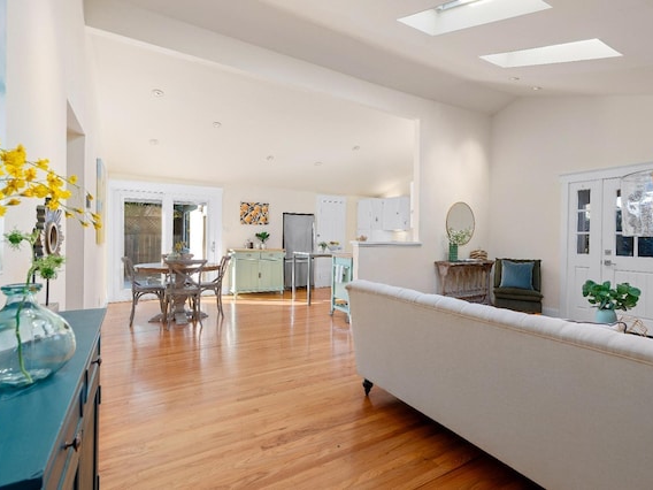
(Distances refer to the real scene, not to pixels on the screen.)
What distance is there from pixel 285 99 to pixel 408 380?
430cm

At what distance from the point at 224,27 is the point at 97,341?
144 inches

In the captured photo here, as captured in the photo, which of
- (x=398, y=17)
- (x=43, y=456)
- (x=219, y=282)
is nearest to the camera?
(x=43, y=456)

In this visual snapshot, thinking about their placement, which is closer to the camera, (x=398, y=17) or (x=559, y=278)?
(x=398, y=17)

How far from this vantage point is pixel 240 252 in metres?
7.61

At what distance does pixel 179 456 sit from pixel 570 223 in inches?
226

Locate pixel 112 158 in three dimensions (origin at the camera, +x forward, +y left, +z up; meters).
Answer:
(6.45, 3.51, 1.42)

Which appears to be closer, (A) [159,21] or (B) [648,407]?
(B) [648,407]

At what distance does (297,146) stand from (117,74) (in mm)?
2962

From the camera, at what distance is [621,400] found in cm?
139

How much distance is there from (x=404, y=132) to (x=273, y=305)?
3.74 metres

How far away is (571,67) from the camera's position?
4044 mm

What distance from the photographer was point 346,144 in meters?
6.94

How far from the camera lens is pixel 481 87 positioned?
18.4ft

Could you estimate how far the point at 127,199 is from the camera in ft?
22.8

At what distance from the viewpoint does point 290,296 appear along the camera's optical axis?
25.3ft

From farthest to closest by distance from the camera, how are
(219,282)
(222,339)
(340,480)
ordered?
(219,282), (222,339), (340,480)

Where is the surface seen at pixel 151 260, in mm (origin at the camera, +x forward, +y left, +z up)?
(7225, 3223, -285)

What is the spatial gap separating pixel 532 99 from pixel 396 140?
2.23 meters

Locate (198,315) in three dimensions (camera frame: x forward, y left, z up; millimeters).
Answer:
(5186, 1695, -935)

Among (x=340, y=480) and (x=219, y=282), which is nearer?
(x=340, y=480)

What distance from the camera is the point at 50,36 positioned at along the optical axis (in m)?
2.01

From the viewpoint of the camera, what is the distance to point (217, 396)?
2.88 meters
